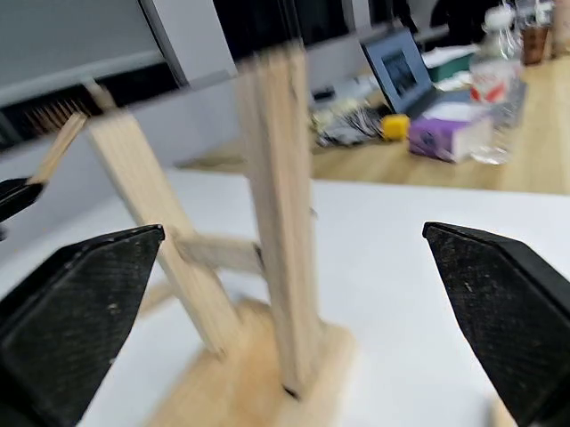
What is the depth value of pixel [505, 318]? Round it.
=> 0.06m.
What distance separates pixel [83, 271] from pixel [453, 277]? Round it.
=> 0.10m.
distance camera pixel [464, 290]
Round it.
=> 0.08m.
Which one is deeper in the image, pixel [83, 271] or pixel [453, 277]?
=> Pixel [453, 277].
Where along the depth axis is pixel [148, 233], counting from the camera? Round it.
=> 0.09m.
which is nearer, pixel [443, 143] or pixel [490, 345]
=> Pixel [490, 345].
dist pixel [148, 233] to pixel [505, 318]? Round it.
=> 0.10m.
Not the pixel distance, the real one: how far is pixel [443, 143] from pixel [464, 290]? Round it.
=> 0.50m.
